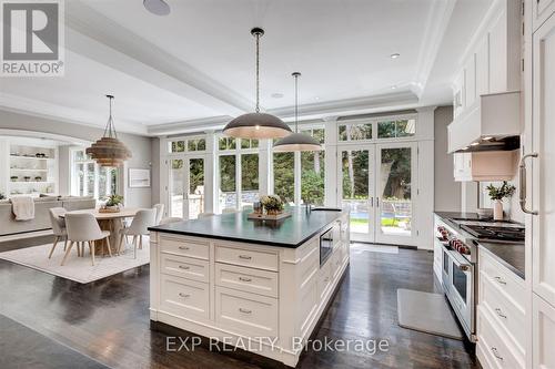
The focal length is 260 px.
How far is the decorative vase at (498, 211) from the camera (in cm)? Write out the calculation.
Endpoints: (498, 199), (498, 220)
Real span ≈ 24.2 cm
Apparent span = 220 − 199 = 21 px
Depth = focal length × real span ÷ apparent span = 260 × 24.2 ÷ 21 = 299.6 cm
